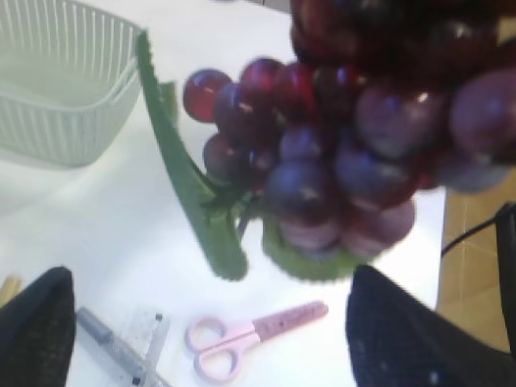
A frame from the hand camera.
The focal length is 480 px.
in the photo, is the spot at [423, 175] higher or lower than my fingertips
higher
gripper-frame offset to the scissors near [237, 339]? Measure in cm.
right by 2.4 / down by 18.8 / forward by 20.9
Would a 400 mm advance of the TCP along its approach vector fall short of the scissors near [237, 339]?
no
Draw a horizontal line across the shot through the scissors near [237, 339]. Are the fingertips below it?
no
